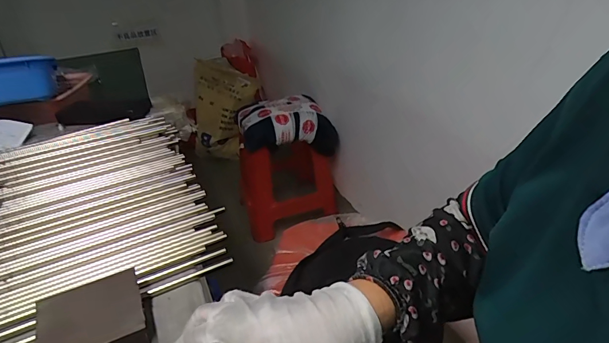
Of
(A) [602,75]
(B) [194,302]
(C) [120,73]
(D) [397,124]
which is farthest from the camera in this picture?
(D) [397,124]

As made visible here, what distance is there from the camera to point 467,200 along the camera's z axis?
33.8cm

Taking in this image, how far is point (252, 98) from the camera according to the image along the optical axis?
79.90 inches

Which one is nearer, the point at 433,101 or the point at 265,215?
the point at 265,215

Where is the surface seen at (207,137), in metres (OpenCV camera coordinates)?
(-0.508, -0.175, 2.025)

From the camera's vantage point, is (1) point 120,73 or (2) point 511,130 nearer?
(1) point 120,73

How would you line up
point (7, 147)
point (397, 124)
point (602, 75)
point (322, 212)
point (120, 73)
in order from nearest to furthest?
point (602, 75) < point (7, 147) < point (120, 73) < point (322, 212) < point (397, 124)

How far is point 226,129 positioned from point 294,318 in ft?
6.036

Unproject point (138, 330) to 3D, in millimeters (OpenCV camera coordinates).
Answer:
(-129, 123, 300)

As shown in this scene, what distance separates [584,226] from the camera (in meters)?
0.154

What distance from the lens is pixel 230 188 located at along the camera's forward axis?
1.785 meters

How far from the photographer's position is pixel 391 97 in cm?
175.9

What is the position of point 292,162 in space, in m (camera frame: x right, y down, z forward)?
(-0.054, -0.041, 1.693)

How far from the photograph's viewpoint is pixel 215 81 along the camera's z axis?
202.2 centimetres

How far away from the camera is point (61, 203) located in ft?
1.589

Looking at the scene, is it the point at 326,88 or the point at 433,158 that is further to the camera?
the point at 433,158

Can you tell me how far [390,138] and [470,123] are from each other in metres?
0.474

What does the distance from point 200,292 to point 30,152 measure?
0.361 m

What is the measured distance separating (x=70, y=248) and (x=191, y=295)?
0.537ft

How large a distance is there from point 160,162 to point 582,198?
49.6cm

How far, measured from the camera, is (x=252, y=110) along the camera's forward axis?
1480 mm

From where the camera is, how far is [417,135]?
6.130ft

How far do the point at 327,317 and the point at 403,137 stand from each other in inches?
66.26
